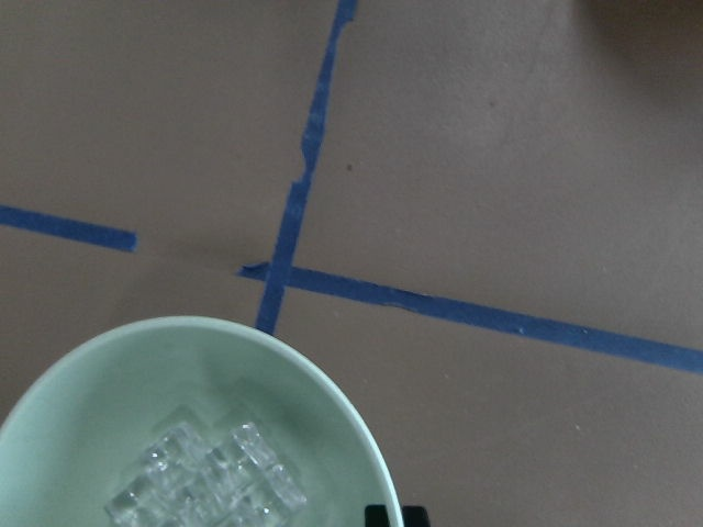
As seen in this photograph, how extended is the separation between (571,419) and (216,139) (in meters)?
0.209

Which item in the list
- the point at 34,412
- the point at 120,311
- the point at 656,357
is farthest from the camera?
the point at 120,311

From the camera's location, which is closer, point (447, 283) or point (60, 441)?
point (60, 441)

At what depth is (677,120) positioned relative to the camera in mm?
236

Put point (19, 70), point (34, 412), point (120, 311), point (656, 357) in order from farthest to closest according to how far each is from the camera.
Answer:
point (19, 70) > point (120, 311) > point (656, 357) > point (34, 412)

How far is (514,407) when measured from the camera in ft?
0.730

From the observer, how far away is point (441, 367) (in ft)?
0.745

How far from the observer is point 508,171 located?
23.8cm

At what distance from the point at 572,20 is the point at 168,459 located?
0.879 feet

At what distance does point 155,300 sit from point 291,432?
93 mm

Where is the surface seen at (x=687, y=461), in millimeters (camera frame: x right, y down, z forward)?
(142, 85, 215)

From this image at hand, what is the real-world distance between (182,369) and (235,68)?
0.152m

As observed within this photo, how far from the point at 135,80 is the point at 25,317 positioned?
0.129 m

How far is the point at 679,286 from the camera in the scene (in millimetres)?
225

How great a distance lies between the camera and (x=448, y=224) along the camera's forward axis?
0.236m

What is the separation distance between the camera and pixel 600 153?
0.236 metres

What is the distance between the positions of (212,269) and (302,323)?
0.166 ft

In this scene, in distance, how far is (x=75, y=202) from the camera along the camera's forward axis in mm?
252

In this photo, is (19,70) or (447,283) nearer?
(447,283)

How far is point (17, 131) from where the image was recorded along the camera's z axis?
0.260m

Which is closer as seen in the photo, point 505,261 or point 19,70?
point 505,261

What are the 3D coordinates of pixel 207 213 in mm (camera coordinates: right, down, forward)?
(-70, -23, 246)

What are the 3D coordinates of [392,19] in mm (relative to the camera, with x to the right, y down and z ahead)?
(20, -121, 253)
